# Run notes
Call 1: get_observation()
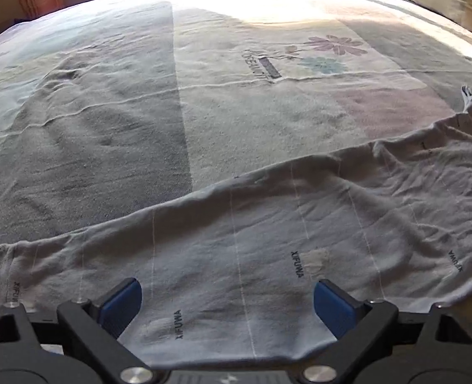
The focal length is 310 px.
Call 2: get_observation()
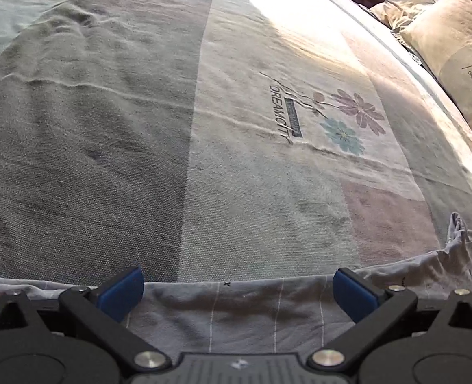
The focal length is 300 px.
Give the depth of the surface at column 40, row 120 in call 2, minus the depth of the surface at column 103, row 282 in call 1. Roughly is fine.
4 centimetres
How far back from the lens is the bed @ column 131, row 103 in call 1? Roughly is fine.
34 centimetres
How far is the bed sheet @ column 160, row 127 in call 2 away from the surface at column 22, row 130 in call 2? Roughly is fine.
13 centimetres
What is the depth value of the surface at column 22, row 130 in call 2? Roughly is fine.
21 centimetres
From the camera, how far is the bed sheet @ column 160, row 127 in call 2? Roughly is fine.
26 centimetres
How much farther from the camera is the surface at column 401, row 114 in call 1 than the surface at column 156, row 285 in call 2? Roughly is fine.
13 centimetres
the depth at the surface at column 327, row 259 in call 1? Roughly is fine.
19 centimetres
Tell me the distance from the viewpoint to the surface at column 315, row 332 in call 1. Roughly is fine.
16 centimetres
